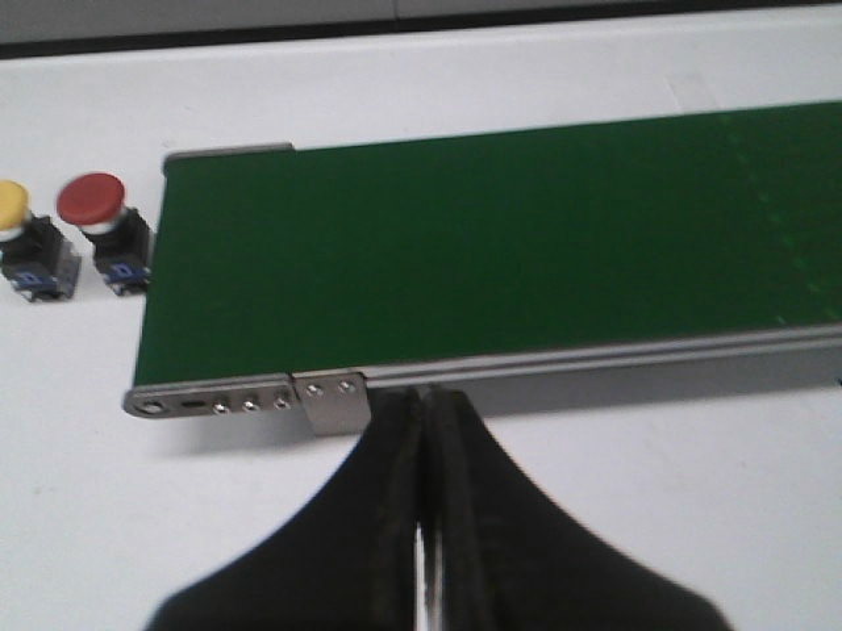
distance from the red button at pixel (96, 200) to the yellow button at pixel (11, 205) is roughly 0.049 m
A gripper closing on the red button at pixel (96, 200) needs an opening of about 0.038 m.
